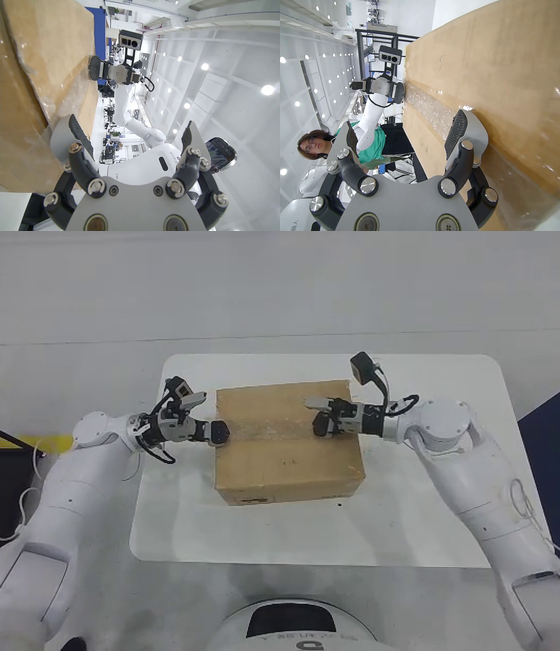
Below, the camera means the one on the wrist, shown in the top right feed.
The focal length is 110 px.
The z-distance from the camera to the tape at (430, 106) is 18 centimeters.
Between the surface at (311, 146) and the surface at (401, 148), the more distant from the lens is the surface at (401, 148).
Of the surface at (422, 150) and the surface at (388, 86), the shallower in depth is the surface at (422, 150).
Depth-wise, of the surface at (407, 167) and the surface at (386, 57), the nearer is the surface at (386, 57).
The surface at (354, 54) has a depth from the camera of 505 centimeters.
